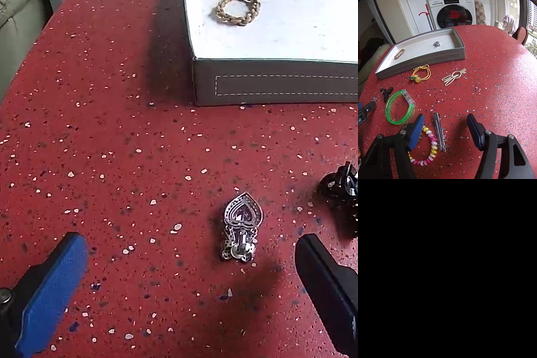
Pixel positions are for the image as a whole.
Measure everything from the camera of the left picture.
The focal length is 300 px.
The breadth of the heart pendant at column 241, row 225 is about sixteen millimetres.
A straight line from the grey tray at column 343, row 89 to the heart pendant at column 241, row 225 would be one hundred fifteen millimetres long.
